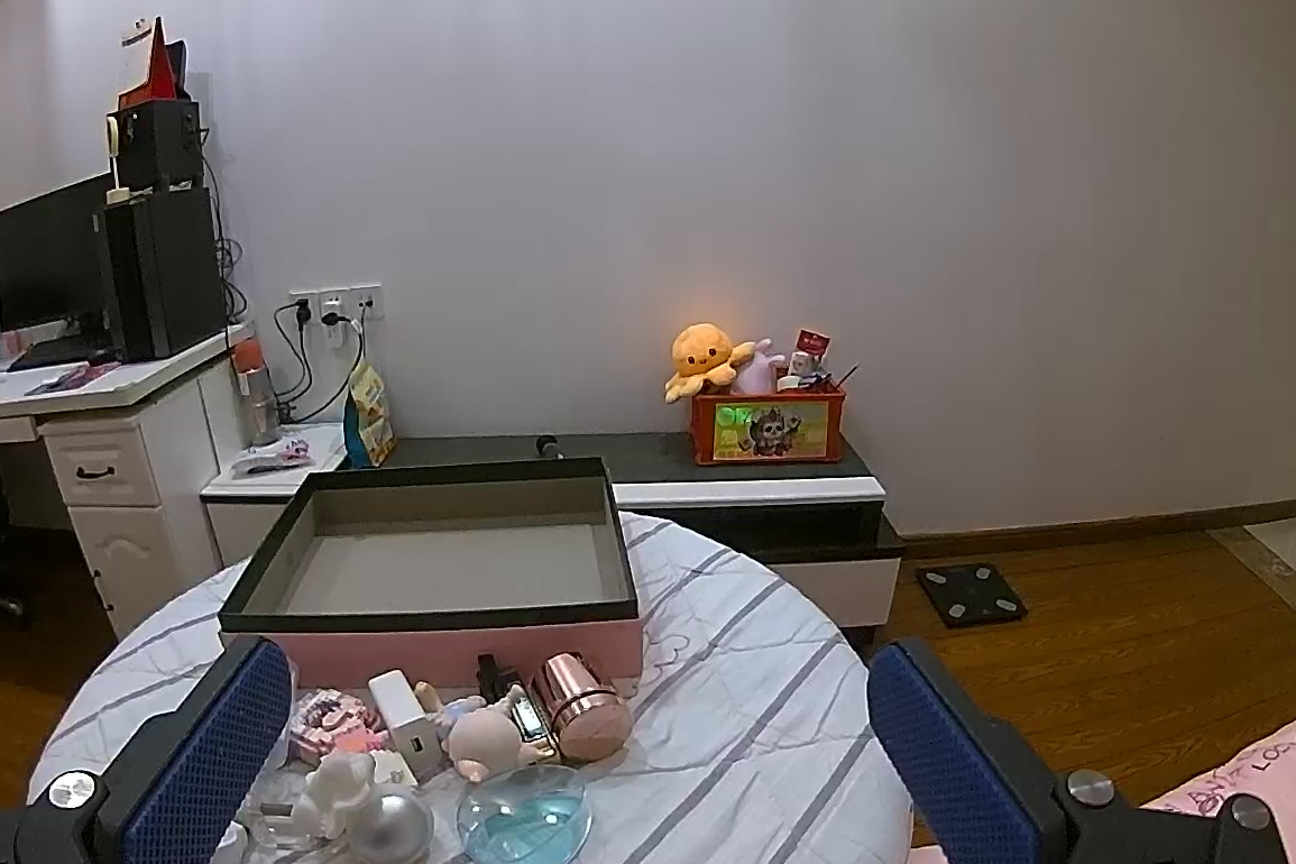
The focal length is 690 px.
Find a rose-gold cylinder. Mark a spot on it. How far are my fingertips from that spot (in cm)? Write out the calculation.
Where the fingertips would meet: at (579, 638), depth ≈ 12.9 cm
Rose-gold cylinder: at (590, 718), depth ≈ 35.6 cm
Forward = object depth - fingertip depth = 35.6 - 12.9 = 22.7 cm
Right of the fingertips ≈ 0.8 cm
Down from the fingertips ≈ 11.1 cm
Straight-line distance = √(forward² + right² + down²) = √(22.7² + 0.8² + 11.1²) = 25.3 cm
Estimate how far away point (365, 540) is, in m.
0.608
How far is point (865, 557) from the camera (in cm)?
134.0
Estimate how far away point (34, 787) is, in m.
0.309
